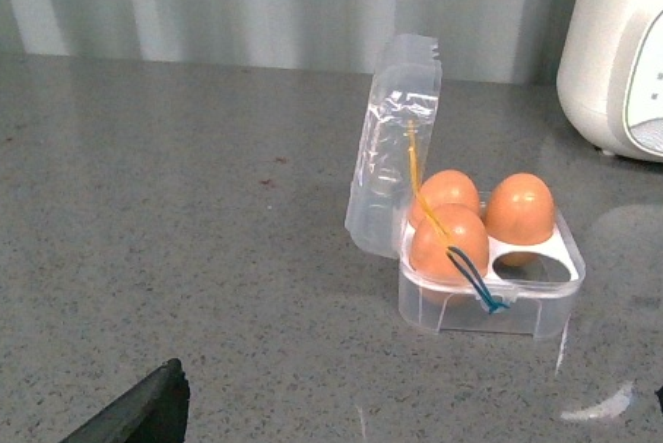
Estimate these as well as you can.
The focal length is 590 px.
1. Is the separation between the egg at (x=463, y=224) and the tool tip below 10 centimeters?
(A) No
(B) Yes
(A) No
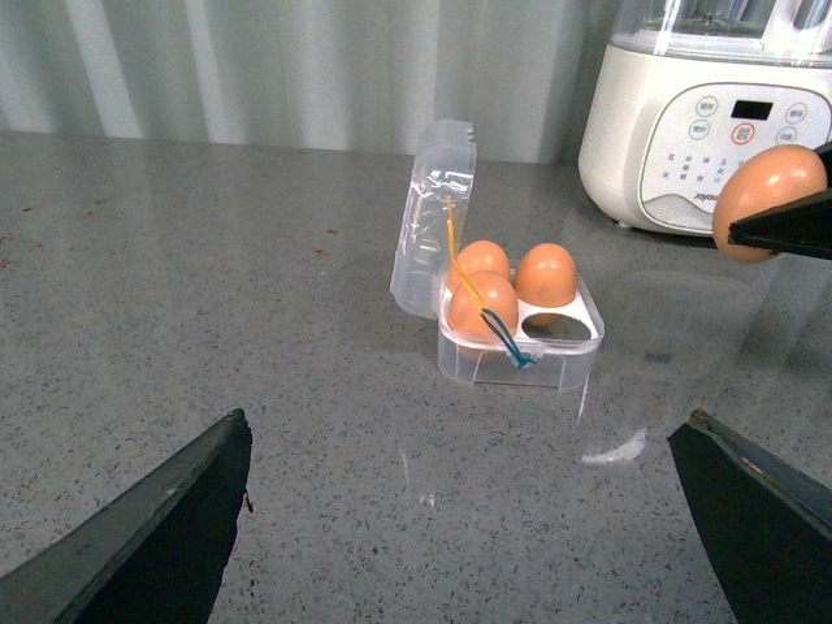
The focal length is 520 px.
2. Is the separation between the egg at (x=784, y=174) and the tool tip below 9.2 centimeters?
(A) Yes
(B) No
(B) No
